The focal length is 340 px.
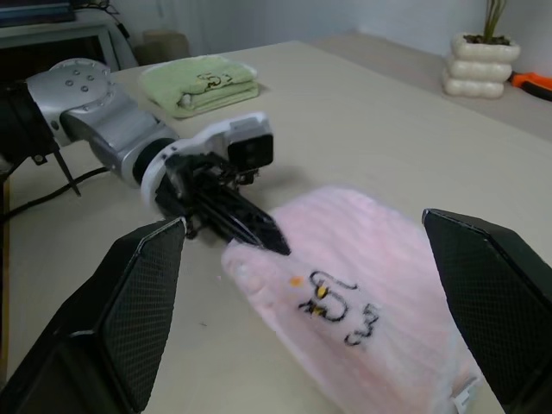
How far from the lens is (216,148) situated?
0.270 m

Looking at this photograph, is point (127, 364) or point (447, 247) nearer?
point (127, 364)

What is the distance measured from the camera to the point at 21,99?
0.247 metres

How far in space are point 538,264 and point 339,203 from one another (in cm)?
22.7

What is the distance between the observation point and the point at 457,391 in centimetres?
18.6

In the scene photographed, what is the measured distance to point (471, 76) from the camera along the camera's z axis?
52.5 centimetres

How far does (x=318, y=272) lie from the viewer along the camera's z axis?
9.42 inches

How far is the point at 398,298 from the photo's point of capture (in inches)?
8.99

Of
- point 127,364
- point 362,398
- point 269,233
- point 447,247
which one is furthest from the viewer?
point 269,233

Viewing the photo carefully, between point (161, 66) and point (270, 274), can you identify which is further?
point (161, 66)

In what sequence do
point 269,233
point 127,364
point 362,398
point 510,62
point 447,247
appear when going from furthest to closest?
point 510,62
point 269,233
point 362,398
point 447,247
point 127,364

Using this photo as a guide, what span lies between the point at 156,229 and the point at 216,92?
456 mm

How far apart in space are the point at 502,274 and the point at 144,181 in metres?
0.240

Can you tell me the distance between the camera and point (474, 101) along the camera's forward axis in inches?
20.92

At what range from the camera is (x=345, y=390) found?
0.195 m

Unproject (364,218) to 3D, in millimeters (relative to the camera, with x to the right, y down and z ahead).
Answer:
(76, 10, 279)

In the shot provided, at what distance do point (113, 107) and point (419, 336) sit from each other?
27.9 cm

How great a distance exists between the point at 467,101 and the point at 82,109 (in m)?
0.538

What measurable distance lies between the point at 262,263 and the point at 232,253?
0.087 ft

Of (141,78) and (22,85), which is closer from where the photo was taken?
(22,85)

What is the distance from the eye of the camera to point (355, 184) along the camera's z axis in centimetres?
35.3

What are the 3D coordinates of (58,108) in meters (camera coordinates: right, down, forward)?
(-0.163, -0.075, 0.256)

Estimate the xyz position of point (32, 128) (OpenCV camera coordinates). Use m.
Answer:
(-0.182, -0.059, 0.254)
